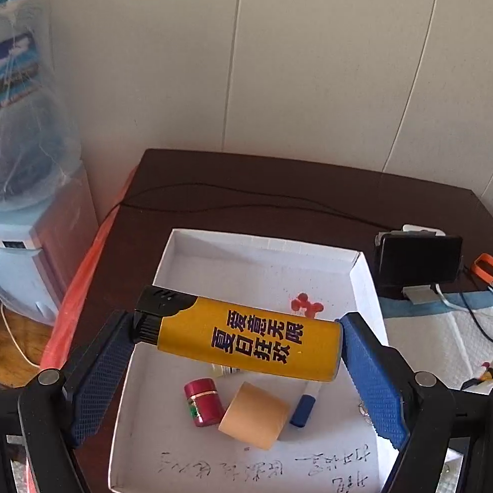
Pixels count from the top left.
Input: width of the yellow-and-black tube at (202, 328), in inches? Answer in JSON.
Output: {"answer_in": 0.8}
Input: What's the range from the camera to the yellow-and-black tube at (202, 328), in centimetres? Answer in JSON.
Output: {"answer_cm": 10.3}
